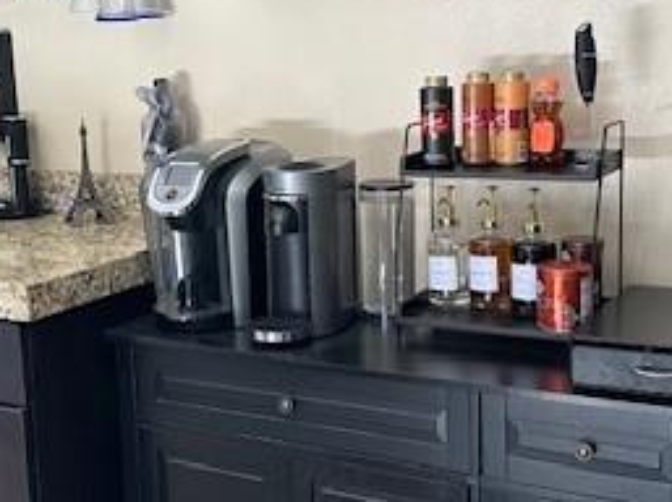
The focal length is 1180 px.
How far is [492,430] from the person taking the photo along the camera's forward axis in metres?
1.93

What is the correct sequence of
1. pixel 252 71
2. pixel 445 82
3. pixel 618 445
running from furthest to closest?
pixel 252 71
pixel 445 82
pixel 618 445

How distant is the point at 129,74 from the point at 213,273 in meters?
0.73

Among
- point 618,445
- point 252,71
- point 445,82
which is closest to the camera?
point 618,445

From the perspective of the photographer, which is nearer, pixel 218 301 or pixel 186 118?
pixel 218 301

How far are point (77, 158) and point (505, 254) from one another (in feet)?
4.04

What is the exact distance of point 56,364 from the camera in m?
2.23

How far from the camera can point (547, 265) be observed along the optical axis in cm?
204

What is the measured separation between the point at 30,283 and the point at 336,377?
1.93ft

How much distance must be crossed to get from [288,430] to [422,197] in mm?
620

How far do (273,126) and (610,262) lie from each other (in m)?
0.79

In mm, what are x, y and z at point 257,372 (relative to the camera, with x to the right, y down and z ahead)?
(-142, 220, 2119)

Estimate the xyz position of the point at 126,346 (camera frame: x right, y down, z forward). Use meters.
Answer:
(-0.41, 0.18, 2.26)

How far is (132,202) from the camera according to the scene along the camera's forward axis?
2.83 metres

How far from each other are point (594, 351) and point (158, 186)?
89 cm

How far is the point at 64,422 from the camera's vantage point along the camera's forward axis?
226cm

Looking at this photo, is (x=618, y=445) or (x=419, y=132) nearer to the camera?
(x=618, y=445)

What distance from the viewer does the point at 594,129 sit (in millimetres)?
2259

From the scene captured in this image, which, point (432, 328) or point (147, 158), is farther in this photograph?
point (147, 158)

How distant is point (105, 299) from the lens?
2347 mm

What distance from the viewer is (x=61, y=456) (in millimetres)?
2266

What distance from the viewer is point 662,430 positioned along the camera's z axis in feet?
5.90

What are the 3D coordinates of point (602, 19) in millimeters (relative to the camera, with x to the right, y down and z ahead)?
(496, -431, 2207)
